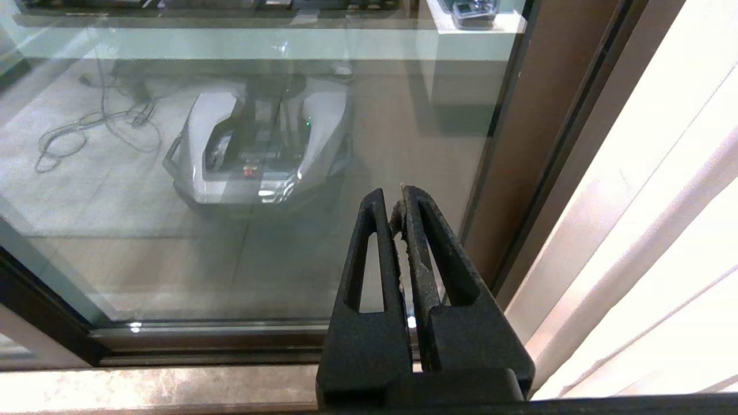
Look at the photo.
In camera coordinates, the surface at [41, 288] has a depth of 0.820 metres.
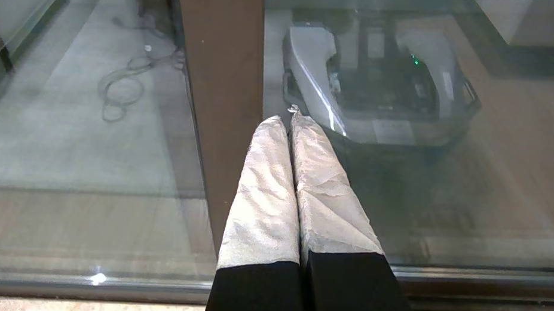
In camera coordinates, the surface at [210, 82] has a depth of 0.399 metres.
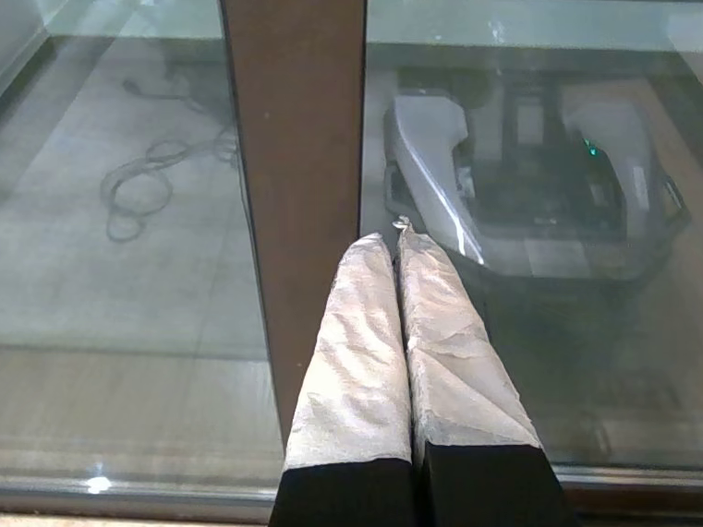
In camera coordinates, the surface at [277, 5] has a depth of 0.322 metres.
